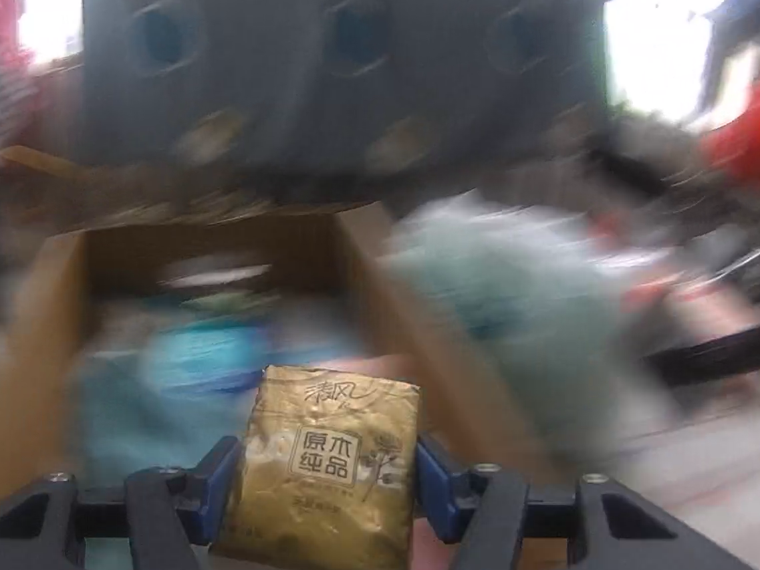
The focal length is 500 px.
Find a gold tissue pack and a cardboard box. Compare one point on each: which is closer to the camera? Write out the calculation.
Gold tissue pack: pixel (321, 494), depth ≈ 11.8 cm
Cardboard box: pixel (314, 249), depth ≈ 44.7 cm
Comparison: 11.8 < 44.7
Closer to the camera: gold tissue pack
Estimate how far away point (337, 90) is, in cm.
143.6
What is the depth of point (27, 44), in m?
1.569
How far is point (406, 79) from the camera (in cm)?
139.2
